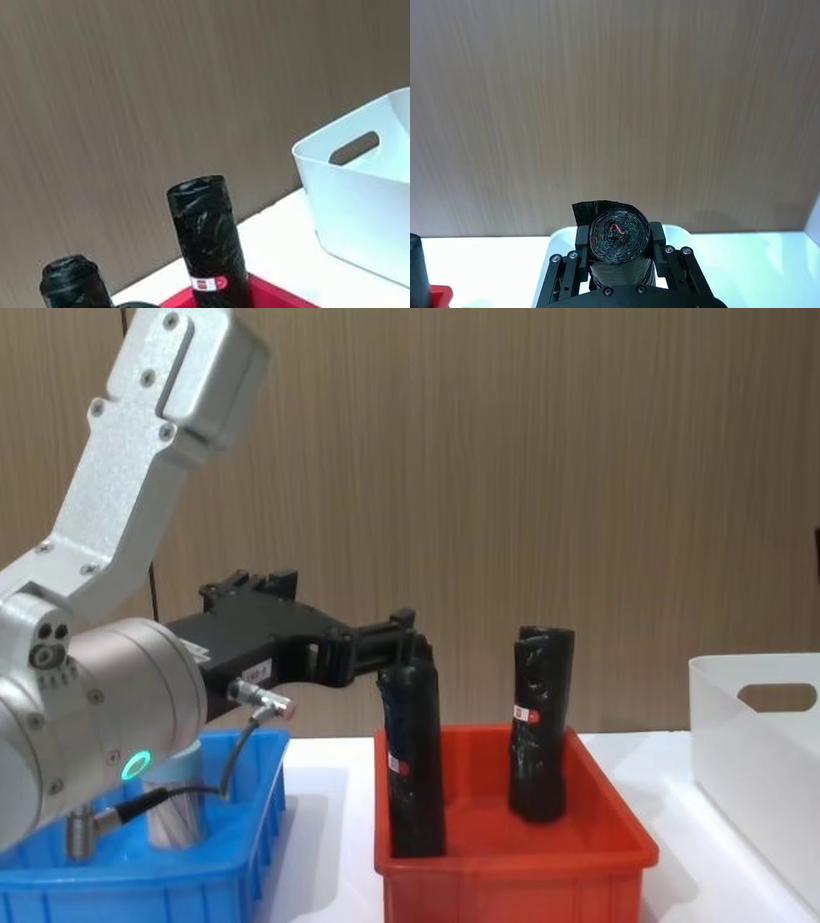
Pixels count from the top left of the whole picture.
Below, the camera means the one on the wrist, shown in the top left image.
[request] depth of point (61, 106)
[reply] roughly 55.8 cm
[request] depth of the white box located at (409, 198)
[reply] roughly 47.8 cm
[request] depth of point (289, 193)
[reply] roughly 75.4 cm
